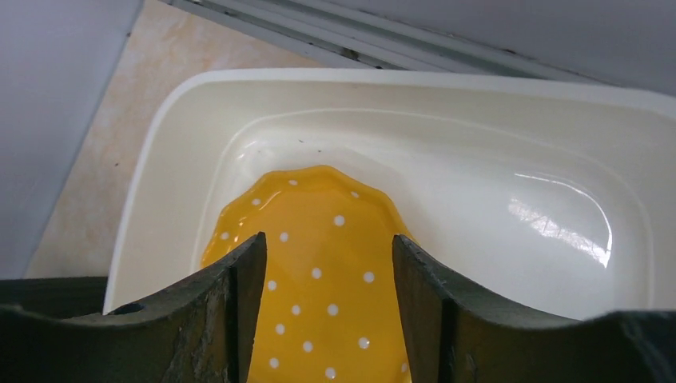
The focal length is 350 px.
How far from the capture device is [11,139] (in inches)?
15.60

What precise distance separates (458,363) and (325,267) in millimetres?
198

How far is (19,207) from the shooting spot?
0.431 meters

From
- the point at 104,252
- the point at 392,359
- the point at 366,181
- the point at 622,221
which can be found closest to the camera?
the point at 622,221

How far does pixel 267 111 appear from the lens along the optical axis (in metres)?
0.275

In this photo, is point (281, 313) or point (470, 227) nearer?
point (470, 227)

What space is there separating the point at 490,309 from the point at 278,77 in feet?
0.625

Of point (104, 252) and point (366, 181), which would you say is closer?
point (366, 181)

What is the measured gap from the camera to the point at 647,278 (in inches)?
7.52

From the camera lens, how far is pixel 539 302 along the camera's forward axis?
21.4cm

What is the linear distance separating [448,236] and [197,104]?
0.209m

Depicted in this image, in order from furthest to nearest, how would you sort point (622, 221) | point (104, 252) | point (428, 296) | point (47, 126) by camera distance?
point (47, 126) > point (104, 252) > point (622, 221) > point (428, 296)

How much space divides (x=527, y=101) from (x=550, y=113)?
0.014 meters

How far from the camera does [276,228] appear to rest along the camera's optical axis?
0.935 ft

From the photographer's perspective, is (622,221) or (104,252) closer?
(622,221)

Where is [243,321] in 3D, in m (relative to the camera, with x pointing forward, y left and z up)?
(0.110, 0.030, -0.041)

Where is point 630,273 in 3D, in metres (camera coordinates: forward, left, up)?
(0.196, -0.169, -0.047)

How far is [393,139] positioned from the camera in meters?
0.252

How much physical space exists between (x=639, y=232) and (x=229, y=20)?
0.394m

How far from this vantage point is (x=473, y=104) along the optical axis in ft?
0.604

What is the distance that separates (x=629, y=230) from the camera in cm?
19.9

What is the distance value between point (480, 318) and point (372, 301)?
0.192 metres

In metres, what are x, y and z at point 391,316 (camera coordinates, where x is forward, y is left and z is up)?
(0.241, -0.037, -0.087)
